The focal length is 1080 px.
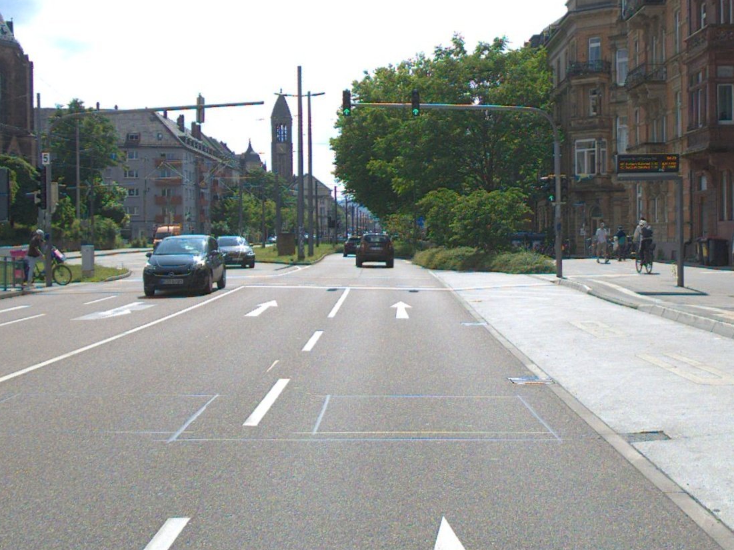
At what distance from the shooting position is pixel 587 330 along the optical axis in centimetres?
1715

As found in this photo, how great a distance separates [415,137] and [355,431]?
67.6 metres

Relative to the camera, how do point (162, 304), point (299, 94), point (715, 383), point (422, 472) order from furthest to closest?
point (299, 94) → point (162, 304) → point (715, 383) → point (422, 472)

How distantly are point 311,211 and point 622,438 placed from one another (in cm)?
5896

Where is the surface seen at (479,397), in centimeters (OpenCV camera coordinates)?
(110, 114, 1055)

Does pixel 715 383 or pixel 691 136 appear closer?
pixel 715 383

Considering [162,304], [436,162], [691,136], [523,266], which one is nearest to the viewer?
[162,304]

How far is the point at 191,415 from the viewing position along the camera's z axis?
31.4 ft

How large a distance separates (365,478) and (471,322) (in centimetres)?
1292

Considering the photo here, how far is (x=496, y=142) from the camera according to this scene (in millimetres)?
76368

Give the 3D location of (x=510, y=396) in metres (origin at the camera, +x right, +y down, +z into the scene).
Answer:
(1.40, 1.14, 10.48)

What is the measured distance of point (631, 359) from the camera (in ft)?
42.8

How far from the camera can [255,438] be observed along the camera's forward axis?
832cm

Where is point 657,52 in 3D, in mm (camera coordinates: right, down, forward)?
(14352, -10508, 52311)

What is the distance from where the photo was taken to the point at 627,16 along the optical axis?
53.7 m

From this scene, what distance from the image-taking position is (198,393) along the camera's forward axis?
10799 millimetres

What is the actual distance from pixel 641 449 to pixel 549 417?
5.30ft

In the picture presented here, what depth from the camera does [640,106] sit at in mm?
54123

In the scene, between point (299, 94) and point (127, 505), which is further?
point (299, 94)

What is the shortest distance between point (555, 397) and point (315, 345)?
564 cm

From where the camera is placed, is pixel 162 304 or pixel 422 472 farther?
pixel 162 304

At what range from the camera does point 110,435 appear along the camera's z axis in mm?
8491

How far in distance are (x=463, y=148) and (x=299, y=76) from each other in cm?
1951
